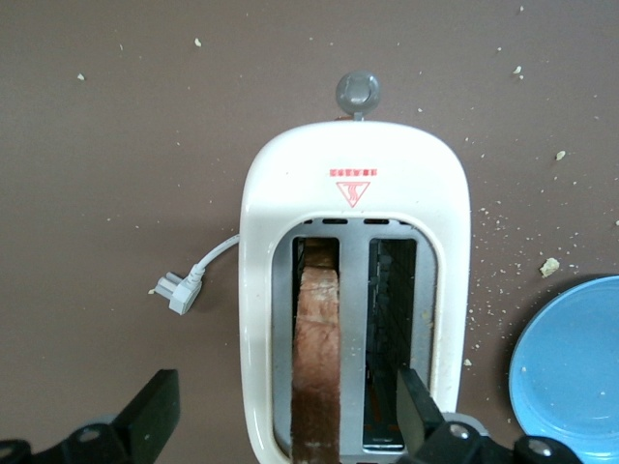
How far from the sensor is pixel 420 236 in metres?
0.199

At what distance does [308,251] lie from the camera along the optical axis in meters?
0.216

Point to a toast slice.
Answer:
[317,358]

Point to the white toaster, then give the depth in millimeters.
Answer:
[354,212], 195 millimeters

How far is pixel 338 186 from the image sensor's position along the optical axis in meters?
0.192

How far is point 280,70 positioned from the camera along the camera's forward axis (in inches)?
13.33

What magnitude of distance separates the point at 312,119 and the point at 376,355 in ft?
0.716

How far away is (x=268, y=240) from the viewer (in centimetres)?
19.9

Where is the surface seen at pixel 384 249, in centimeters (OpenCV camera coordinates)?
(4.3, 0.8, 22.7)

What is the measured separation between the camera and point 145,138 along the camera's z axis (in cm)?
35.3

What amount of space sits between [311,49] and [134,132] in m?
0.182

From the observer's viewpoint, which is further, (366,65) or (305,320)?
(366,65)

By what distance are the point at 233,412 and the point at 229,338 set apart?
0.275 ft

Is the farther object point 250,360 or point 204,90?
point 204,90

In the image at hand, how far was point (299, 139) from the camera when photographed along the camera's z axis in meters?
0.193

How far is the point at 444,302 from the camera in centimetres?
20.2

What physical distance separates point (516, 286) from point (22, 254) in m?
0.494

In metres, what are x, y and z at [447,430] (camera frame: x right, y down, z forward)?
(0.038, 0.055, 0.105)

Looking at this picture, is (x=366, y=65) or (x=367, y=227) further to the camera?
(x=366, y=65)
